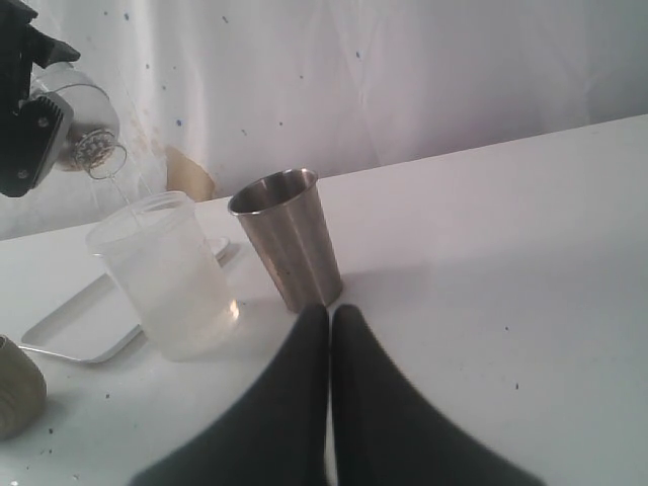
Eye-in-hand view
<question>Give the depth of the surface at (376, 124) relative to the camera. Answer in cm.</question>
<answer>Roughly 79 cm</answer>
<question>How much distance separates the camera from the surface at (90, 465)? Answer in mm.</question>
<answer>Roughly 395 mm</answer>
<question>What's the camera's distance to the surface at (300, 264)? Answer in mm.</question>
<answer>Roughly 454 mm</answer>
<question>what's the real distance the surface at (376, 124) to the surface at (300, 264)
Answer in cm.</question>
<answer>Roughly 40 cm</answer>
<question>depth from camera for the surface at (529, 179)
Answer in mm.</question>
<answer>Roughly 580 mm</answer>
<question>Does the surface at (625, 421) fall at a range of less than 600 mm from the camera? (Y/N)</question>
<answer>Y</answer>
